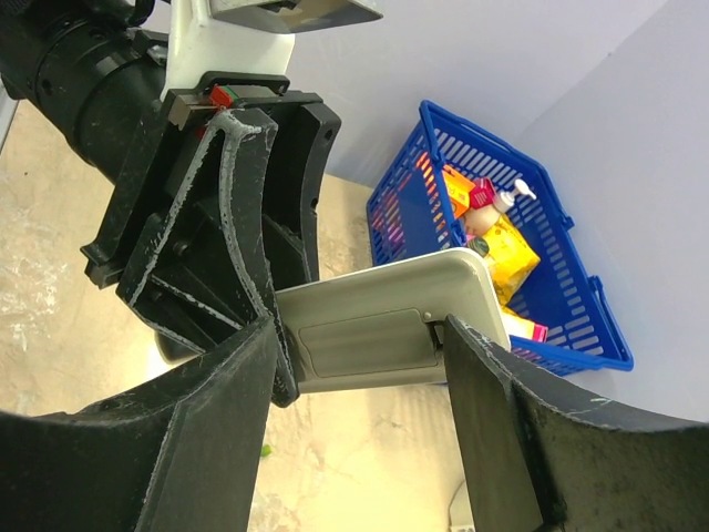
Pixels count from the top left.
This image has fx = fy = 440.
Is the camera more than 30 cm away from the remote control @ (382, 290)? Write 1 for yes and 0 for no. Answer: 0
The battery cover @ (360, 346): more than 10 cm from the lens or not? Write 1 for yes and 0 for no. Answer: 1
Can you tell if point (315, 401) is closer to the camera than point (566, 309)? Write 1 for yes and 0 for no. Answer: 1
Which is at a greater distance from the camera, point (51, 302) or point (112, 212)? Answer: I think point (51, 302).
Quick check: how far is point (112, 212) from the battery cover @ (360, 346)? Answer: I'd say 10.5 cm.
